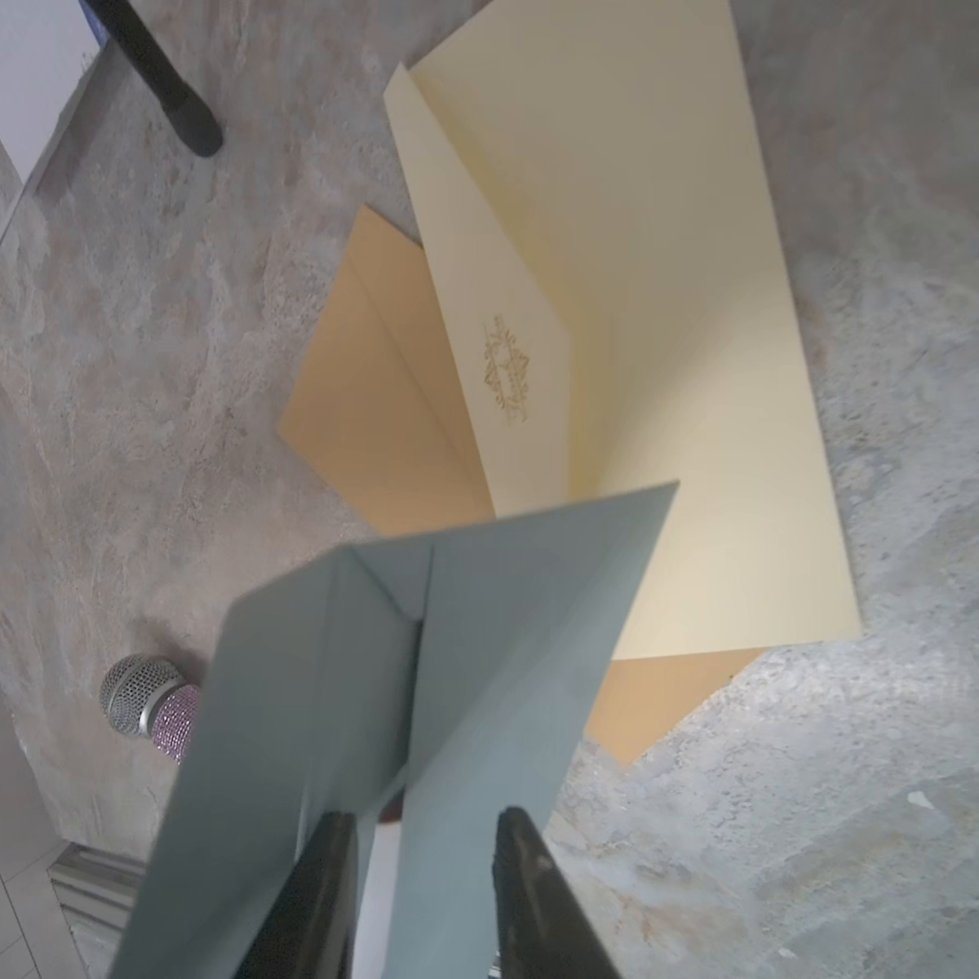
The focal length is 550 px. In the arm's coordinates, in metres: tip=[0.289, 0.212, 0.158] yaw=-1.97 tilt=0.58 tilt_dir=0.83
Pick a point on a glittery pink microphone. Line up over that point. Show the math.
Glittery pink microphone: at (148, 698)
Where the gripper would land: (620, 567)
Offset right in the picture ≈ -0.268 m
Offset up in the picture ≈ -0.123 m
Picture right, in the arm's axes = (cos(yaw), sin(yaw)) = (cos(-1.97), sin(-1.97)) = (-0.389, -0.921)
Picture up, in the arm's axes = (-sin(yaw), cos(yaw)) = (0.921, -0.389)
Move = offset right * picture right + offset up * picture up = -0.268 * (-0.389, -0.921) + (-0.123) * (0.921, -0.389) = (-0.009, 0.295) m
Target = tip + move = (0.289, 0.212) + (-0.009, 0.295) = (0.280, 0.507) m
Length of the move = sqrt((-0.009)^2 + 0.295^2) = 0.295 m
Already lined up (within 0.02 m)? 0.295 >= 0.02, so no
